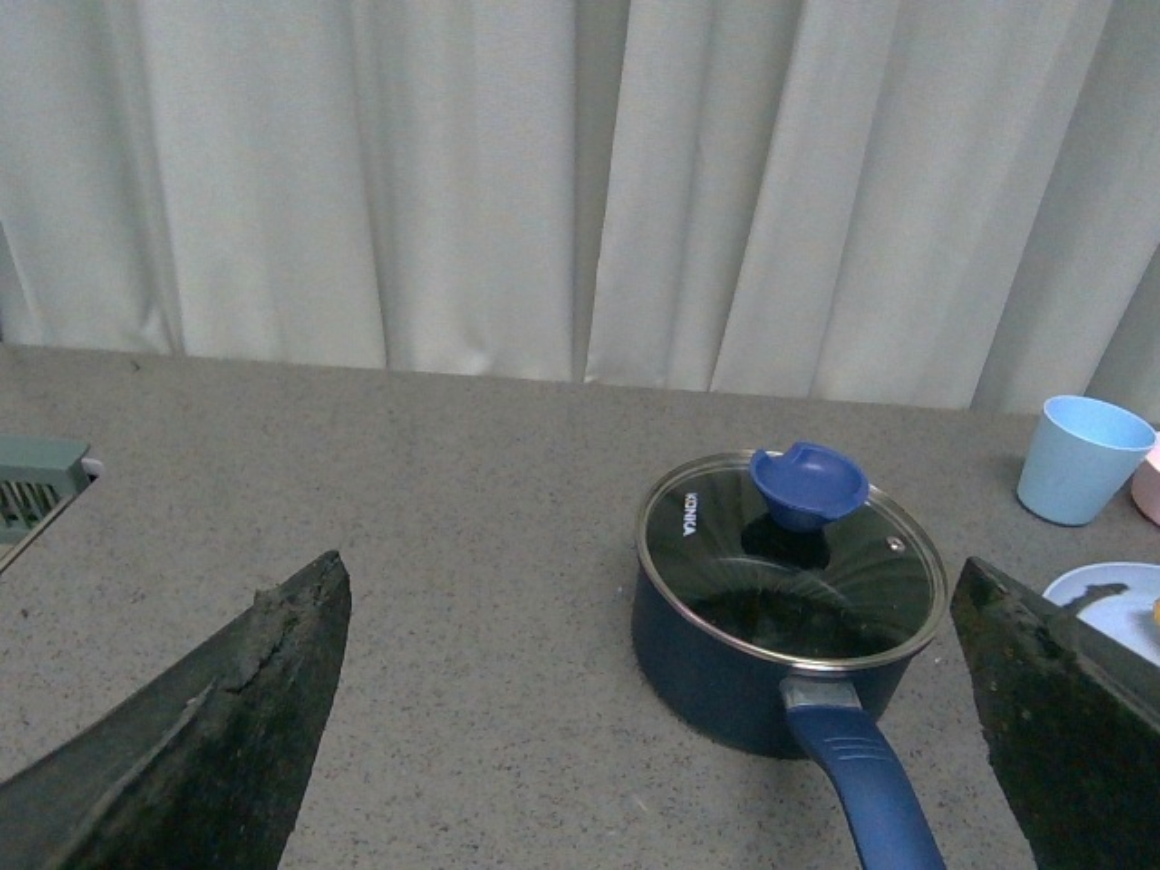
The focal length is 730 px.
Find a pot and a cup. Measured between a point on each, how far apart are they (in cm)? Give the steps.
Pot: at (738, 544), depth ~ 40.0 cm
Cup: at (1090, 443), depth ~ 53.4 cm
Difference in the image plane ~ 29.8 cm
Depth difference = 53.4 - 40.0 = 13.4 cm
Straight-line distance = sqrt(difference in the image plane**2 + depth difference**2) = sqrt(29.8**2 + 13.4**2) = 32.7 cm
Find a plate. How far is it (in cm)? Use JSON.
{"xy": [1117, 611], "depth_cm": 48.4}
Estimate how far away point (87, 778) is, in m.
0.061
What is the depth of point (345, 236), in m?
0.650
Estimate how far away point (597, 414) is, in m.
0.676
